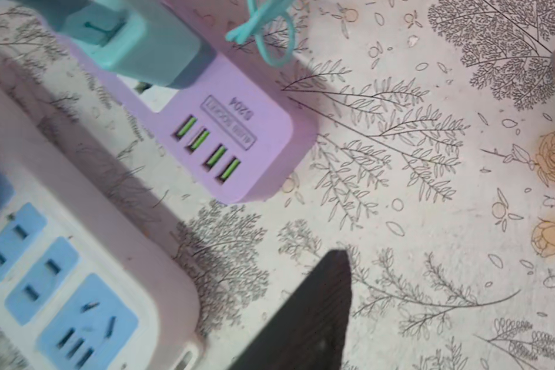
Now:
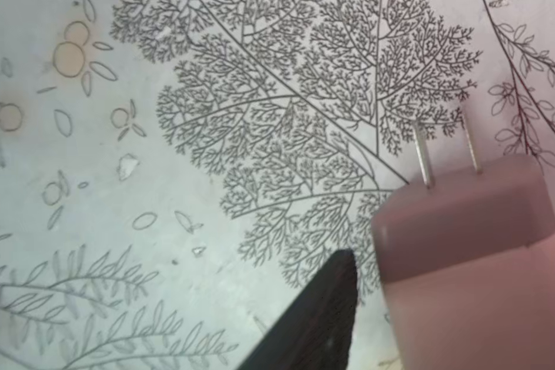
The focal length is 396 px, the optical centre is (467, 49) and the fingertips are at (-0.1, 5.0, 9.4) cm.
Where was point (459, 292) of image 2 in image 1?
out of view
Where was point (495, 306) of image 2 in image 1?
out of view
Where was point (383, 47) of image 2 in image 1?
out of view
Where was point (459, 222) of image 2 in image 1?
out of view
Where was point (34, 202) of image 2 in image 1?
[364, 56]
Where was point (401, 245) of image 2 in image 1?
out of view
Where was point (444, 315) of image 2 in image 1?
out of view
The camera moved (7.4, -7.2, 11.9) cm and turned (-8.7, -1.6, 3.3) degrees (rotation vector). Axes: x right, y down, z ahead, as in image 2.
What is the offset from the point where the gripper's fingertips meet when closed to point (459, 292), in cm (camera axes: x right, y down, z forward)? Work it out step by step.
In image 1: out of view, so can't triangulate
Depth by eye ≈ 8.3 cm
Right of the camera ≈ -0.2 cm
Down from the camera ≈ 4.8 cm
Offset = (right, down, depth) - fingertips = (-0.2, 4.8, 8.3) - (-0.1, 5.0, 9.4) = (-0.1, -0.2, -1.1) cm
Between the fingers? yes
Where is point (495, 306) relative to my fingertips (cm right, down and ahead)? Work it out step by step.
In image 1: out of view, so can't triangulate
Depth by eye ≈ 8.3 cm
Right of the camera ≈ 0.6 cm
Down from the camera ≈ 5.0 cm
Offset = (right, down, depth) - fingertips = (0.6, 5.0, 8.3) - (-0.1, 5.0, 9.4) = (0.7, 0.0, -1.1) cm
Between the fingers? yes
